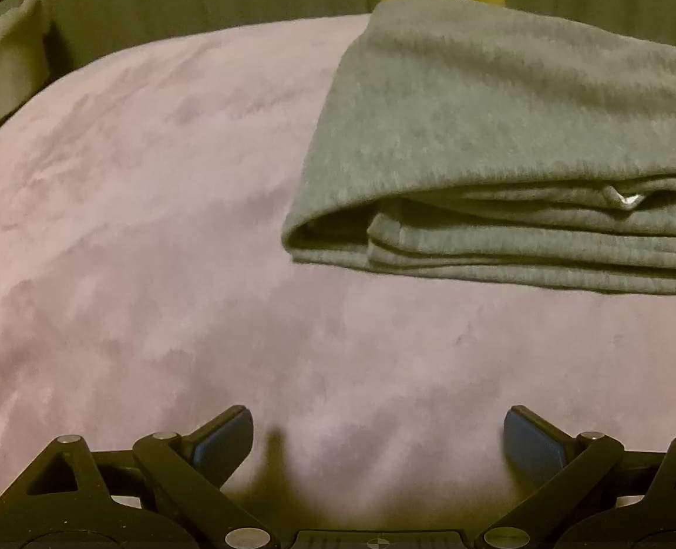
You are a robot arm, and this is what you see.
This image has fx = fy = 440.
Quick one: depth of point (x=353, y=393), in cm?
Point (x=353, y=393) lies at roughly 19.7cm from the camera.

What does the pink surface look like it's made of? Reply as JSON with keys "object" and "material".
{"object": "pink surface", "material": "soft plush fabric"}

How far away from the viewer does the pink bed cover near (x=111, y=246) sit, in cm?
From the look of it, the pink bed cover near (x=111, y=246) is 27.9cm from the camera.

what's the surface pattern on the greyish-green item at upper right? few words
heathered, flecked grey

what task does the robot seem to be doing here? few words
folding or handling a garment

